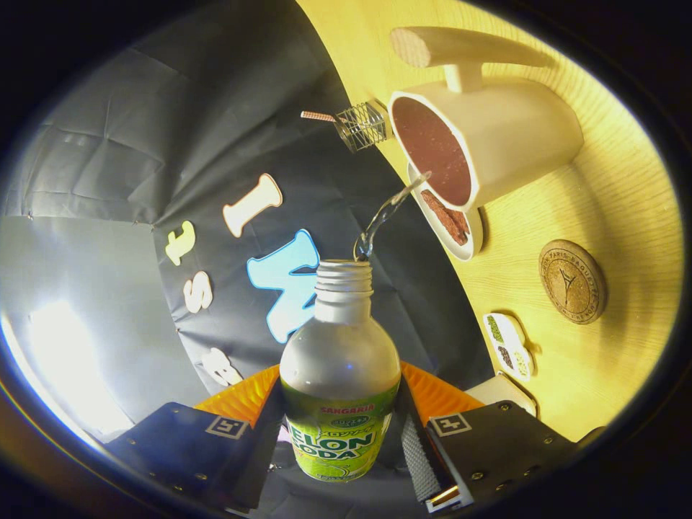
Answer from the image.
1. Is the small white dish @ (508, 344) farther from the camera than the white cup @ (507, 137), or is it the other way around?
The small white dish is further away.
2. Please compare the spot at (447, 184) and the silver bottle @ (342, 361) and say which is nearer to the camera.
The silver bottle @ (342, 361) is nearer the lens.
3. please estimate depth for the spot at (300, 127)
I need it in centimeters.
Looks like 76.6 centimeters.
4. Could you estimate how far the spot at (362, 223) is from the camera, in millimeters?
It's about 677 millimeters away.
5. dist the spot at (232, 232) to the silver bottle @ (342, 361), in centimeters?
Close to 92.0 centimeters.
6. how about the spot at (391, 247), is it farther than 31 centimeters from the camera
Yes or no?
yes
